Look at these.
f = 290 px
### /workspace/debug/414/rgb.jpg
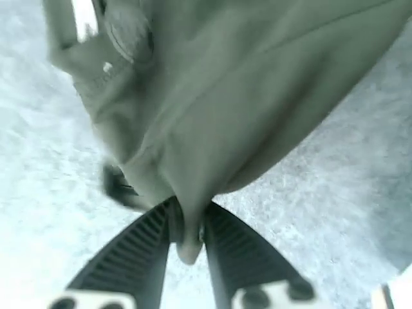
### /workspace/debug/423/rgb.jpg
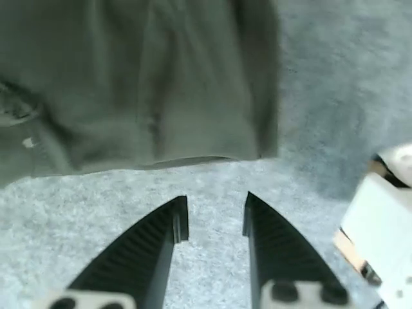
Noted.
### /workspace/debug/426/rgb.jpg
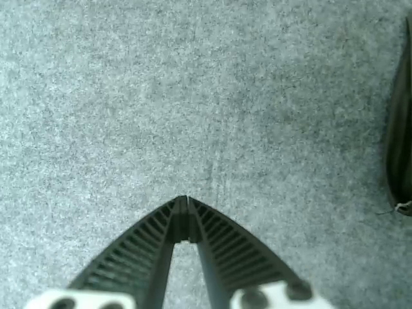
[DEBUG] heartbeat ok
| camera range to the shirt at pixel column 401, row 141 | 21.5 centimetres. |
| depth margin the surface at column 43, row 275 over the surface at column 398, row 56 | 4.6 centimetres. |
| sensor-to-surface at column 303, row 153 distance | 22.7 centimetres. |
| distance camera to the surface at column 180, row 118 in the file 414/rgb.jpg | 15.1 centimetres. |
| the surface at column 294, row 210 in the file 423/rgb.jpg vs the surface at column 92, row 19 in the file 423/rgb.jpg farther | The surface at column 294, row 210 in the file 423/rgb.jpg. |
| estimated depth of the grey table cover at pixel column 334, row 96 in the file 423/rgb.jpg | 17.7 centimetres. |
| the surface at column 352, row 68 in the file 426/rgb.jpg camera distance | 22.0 centimetres. |
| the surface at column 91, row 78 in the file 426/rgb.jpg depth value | 24.6 centimetres. |
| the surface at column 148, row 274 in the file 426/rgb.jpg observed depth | 8.4 centimetres. |
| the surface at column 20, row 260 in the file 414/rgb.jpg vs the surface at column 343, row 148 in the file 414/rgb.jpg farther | The surface at column 20, row 260 in the file 414/rgb.jpg. |
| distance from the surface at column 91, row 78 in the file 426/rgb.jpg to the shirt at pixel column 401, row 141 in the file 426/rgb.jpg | 24.7 centimetres. |
